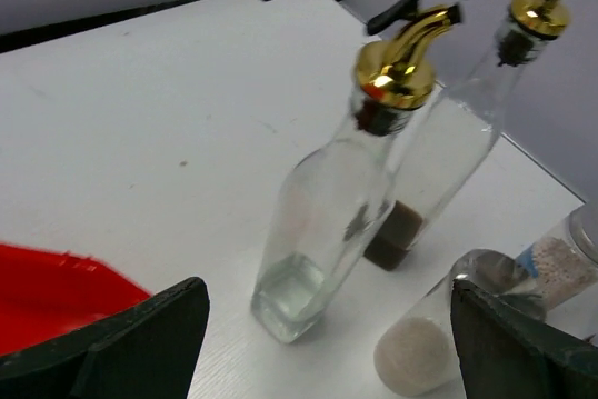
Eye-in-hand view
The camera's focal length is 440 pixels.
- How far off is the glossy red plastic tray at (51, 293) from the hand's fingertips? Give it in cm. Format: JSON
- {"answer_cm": 26.4}
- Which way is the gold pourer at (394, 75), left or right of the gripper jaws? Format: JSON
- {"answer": "right"}
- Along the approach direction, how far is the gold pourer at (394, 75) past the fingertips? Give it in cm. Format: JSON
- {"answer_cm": 7.9}
